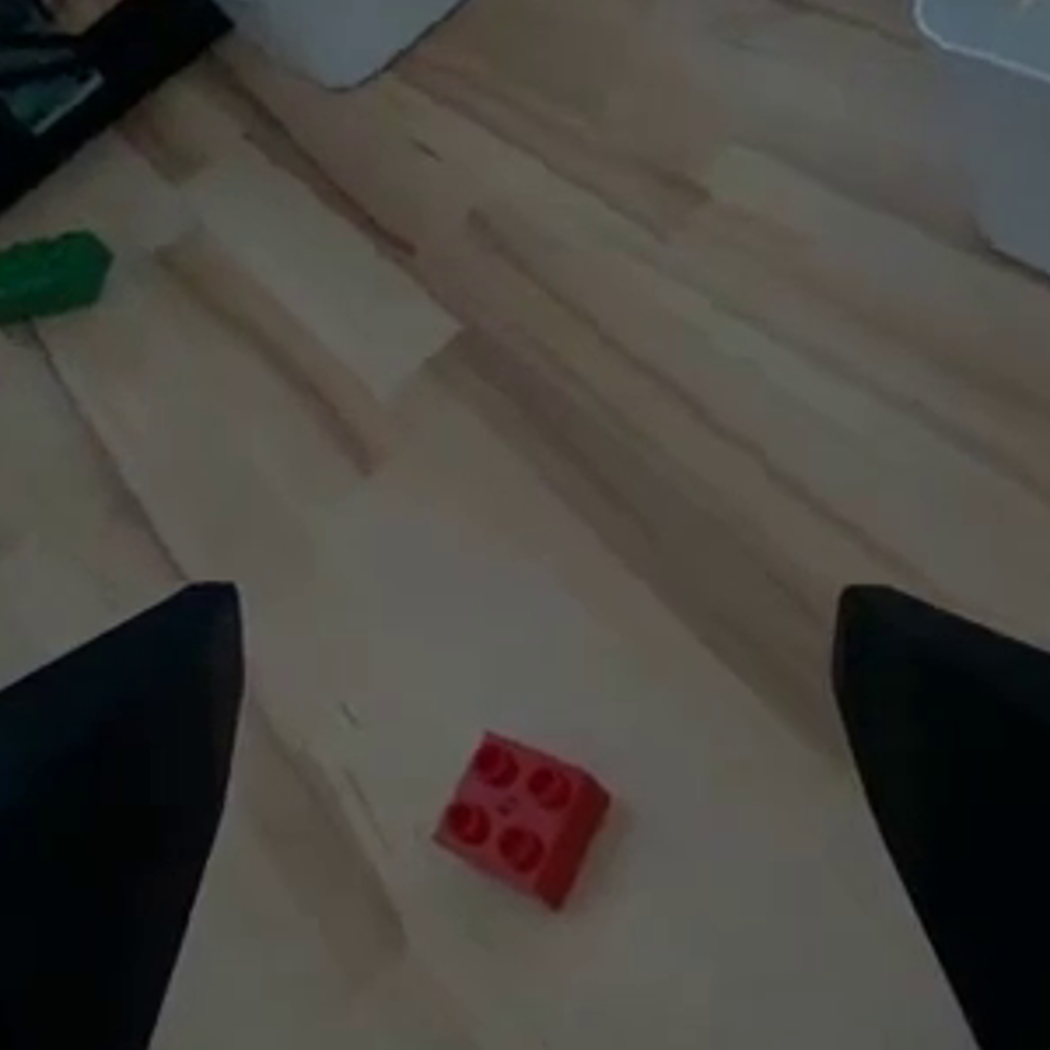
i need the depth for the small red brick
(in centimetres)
28.4 cm
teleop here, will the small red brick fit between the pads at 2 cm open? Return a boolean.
false
